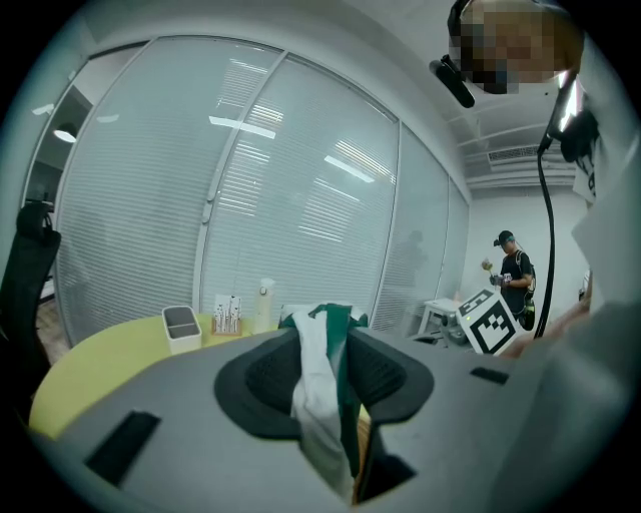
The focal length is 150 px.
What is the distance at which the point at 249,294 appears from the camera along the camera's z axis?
63.9 cm

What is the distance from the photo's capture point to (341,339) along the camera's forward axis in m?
0.10

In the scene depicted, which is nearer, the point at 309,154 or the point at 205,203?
the point at 205,203

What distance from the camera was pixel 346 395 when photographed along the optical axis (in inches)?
3.26

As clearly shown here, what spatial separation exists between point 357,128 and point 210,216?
0.98 metres

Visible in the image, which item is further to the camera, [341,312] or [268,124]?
[268,124]

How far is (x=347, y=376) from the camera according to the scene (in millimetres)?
90

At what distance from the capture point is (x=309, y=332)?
0.323ft

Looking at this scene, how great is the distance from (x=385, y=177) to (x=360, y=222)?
1.335 feet

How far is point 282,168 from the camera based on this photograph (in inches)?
25.09

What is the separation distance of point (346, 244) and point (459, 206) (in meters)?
2.08

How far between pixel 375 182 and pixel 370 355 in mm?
1022

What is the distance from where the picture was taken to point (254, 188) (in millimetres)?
597

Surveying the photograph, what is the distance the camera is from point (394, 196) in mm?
987

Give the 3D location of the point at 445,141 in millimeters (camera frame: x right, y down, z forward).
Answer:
(1608, -1508, 1373)

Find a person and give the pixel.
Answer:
(513,276)

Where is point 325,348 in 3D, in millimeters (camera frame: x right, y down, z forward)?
(1, 64, 94)

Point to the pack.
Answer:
(323, 382)

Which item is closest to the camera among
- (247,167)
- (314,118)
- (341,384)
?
(341,384)
